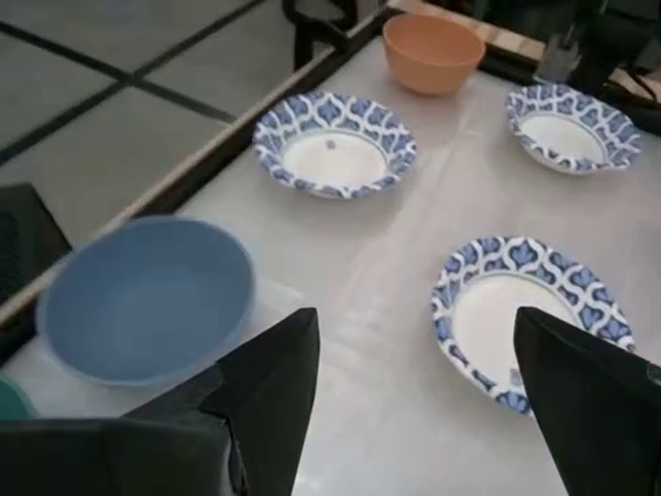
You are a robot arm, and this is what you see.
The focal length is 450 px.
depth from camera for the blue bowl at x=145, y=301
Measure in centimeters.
41.3cm.
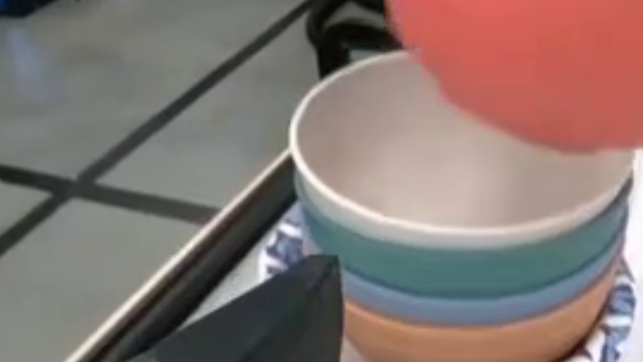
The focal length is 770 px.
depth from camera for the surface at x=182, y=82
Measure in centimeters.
274.2cm.
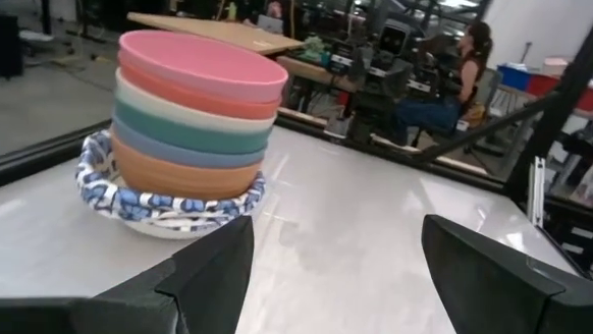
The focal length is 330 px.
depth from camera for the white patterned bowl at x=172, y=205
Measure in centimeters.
29.5cm.
